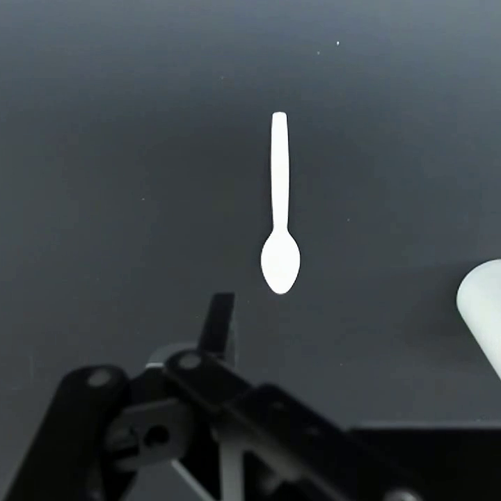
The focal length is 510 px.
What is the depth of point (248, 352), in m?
0.467
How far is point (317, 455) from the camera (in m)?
0.080
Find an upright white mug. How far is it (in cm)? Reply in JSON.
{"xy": [491, 316], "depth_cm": 38.7}
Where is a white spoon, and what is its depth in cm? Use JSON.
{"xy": [279, 202], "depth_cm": 40.7}
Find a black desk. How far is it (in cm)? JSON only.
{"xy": [43, 209], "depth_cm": 39.6}
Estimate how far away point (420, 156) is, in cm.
40.1
